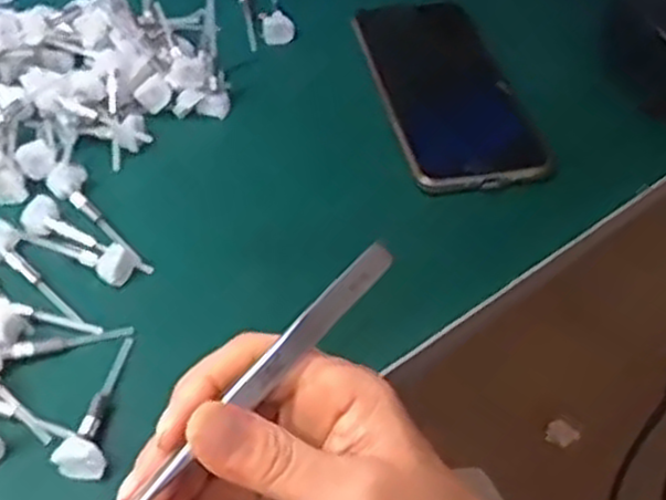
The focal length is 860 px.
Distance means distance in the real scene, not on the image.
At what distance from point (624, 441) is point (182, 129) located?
2.778ft

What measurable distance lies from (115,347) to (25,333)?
0.132ft

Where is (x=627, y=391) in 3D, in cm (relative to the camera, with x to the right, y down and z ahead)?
(37.4, 17.9, 108.5)

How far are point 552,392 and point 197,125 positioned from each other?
2.501ft

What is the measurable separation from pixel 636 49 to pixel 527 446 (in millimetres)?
756

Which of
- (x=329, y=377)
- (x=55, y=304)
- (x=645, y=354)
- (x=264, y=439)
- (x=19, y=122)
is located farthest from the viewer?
(x=645, y=354)

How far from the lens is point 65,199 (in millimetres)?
437

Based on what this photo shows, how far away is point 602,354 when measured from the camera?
1.07m

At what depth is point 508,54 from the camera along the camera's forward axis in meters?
0.54

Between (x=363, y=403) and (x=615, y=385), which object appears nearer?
(x=363, y=403)

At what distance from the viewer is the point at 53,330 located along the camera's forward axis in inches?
15.02

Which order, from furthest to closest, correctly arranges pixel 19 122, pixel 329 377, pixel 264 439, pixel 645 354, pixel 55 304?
pixel 645 354 → pixel 19 122 → pixel 55 304 → pixel 329 377 → pixel 264 439

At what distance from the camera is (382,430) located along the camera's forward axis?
283 mm

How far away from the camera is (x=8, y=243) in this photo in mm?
409

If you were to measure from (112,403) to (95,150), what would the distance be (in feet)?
0.53

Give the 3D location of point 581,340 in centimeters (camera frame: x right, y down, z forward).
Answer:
(30.9, 11.2, 106.6)

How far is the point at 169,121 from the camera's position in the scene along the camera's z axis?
0.48 meters

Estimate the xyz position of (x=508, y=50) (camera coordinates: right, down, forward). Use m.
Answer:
(0.110, -0.125, 0.541)

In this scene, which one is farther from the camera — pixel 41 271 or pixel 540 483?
pixel 540 483

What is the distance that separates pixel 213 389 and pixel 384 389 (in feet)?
0.19

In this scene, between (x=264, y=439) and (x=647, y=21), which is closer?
(x=264, y=439)

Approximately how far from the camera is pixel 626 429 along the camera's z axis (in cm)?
110.9

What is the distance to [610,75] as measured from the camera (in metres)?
0.51
